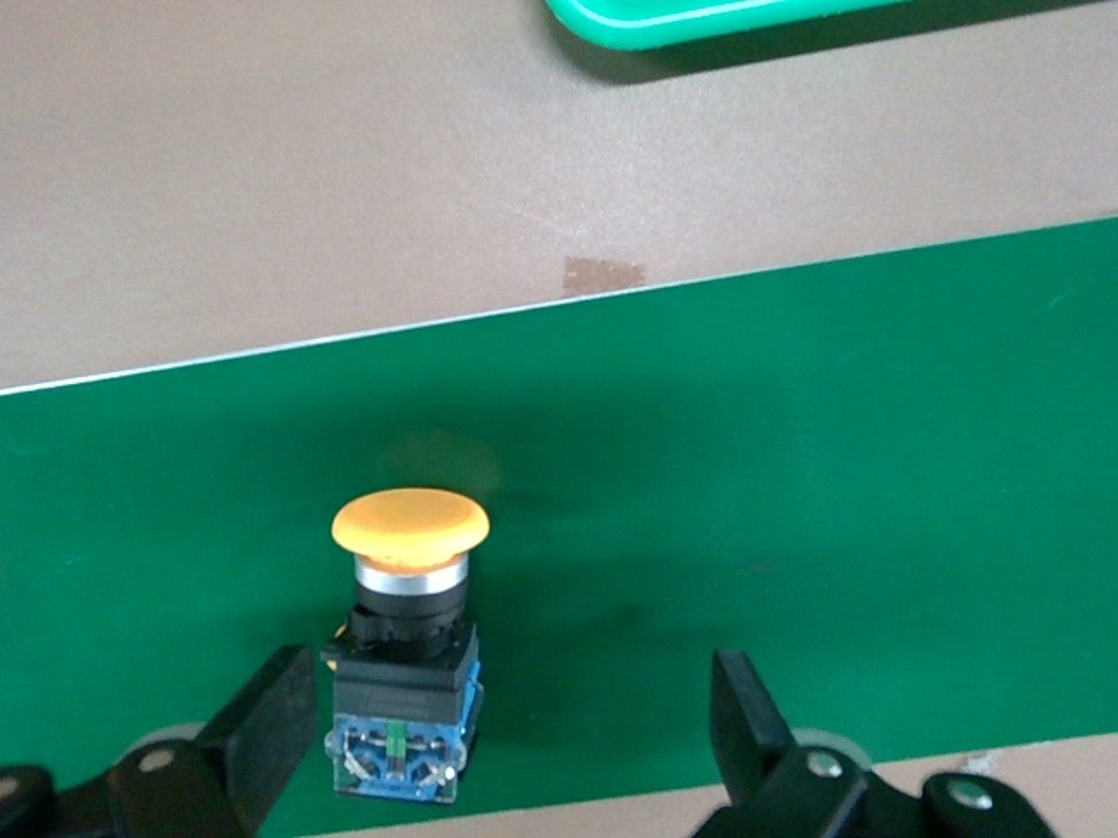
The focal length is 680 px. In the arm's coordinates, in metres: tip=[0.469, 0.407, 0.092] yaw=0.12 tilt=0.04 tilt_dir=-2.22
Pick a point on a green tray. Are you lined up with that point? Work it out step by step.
Green tray: at (647, 27)
Spot straight below the gripper: (527, 616)
Offset right in the image: about 0.037 m
Offset up in the image: about 0.173 m
Image right, in the arm's axes = (cos(yaw), sin(yaw)) = (cos(0.12), sin(0.12)) = (0.993, 0.120)
Image up, in the arm's axes = (-sin(yaw), cos(yaw)) = (-0.120, 0.993)
Move = offset right * image right + offset up * image up = 0.037 * (0.993, 0.120) + 0.173 * (-0.120, 0.993) = (0.016, 0.176) m
Goal = tip + move = (0.469, 0.407) + (0.016, 0.176) = (0.485, 0.583) m
Distance to move = sqrt(0.016^2 + 0.176^2) = 0.177 m
Lined up (within 0.02 m)? 0.177 >= 0.02, so no
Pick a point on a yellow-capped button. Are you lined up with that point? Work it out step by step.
Yellow-capped button: at (406, 531)
Spot straight below the gripper: (527, 616)
Offset right in the image: about -0.027 m
Offset up in the image: about 0.033 m
Image right, in the arm's axes = (cos(yaw), sin(yaw)) = (cos(0.12), sin(0.12)) = (0.993, 0.120)
Image up, in the arm's axes = (-sin(yaw), cos(yaw)) = (-0.120, 0.993)
Move = offset right * image right + offset up * image up = -0.027 * (0.993, 0.120) + 0.033 * (-0.120, 0.993) = (-0.031, 0.030) m
Goal = tip + move = (0.469, 0.407) + (-0.031, 0.030) = (0.438, 0.437) m
Distance to move = sqrt((-0.031)^2 + 0.030^2) = 0.043 m
Lined up (within 0.02 m)? 0.043 >= 0.02, so no
